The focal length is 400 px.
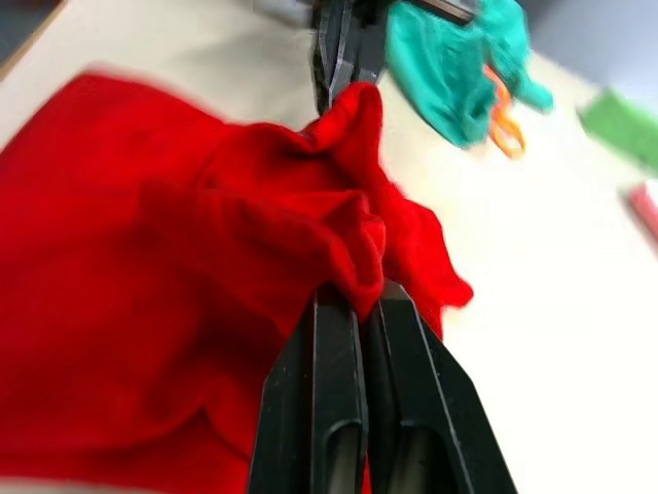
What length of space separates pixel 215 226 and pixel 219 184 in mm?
58

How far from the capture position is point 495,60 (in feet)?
1.248

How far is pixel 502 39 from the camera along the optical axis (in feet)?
1.527

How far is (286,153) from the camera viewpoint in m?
0.168

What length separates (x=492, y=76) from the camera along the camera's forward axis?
1.220 feet

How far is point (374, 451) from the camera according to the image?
64 millimetres

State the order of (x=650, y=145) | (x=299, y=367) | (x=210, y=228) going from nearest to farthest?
1. (x=299, y=367)
2. (x=210, y=228)
3. (x=650, y=145)

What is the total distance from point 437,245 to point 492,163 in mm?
165

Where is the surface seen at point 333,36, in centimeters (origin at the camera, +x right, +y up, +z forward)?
(0.2, 9.6, 18.5)

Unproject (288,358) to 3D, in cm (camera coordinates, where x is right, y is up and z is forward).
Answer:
(-0.7, -1.9, 6.7)

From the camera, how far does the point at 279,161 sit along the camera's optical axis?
16.8 centimetres

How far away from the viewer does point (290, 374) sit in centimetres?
6.4

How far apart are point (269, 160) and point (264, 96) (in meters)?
0.098

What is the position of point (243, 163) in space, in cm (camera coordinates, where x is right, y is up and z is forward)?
(-3.5, 3.3, 16.5)

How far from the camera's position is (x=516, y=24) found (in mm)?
487

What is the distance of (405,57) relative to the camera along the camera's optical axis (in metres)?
0.369

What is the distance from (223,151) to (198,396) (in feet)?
0.310

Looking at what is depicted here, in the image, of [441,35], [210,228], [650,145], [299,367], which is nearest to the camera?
[299,367]

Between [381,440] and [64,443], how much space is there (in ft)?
0.314

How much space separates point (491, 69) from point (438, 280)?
0.265 meters

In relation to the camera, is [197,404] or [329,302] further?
[197,404]

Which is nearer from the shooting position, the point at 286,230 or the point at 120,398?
the point at 286,230

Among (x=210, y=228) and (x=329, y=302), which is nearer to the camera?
(x=329, y=302)
